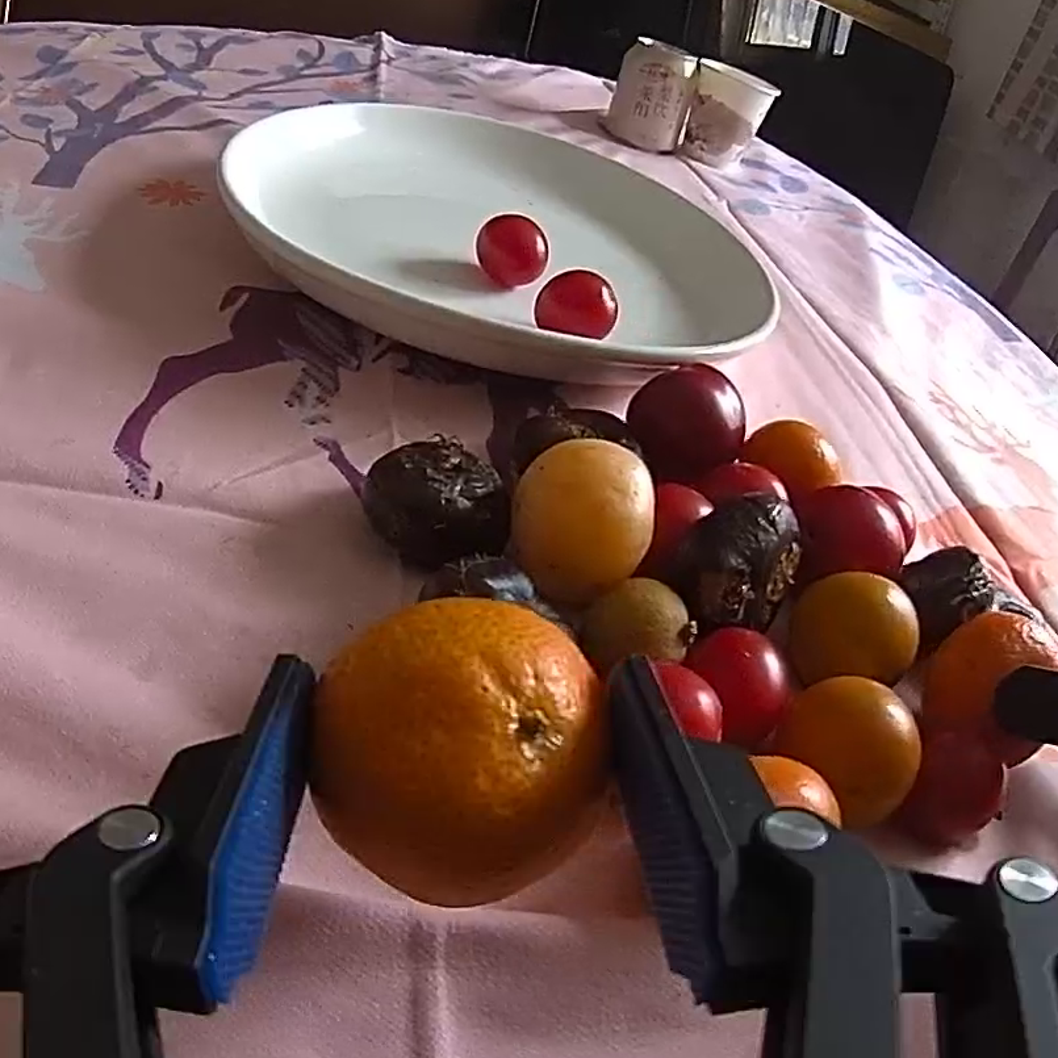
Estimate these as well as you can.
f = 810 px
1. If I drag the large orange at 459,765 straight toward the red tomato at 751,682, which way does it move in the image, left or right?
right
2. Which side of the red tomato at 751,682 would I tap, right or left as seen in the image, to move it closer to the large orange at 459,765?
right
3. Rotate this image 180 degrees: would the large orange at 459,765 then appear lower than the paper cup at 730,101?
no
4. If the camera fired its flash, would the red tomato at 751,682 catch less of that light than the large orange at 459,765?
yes
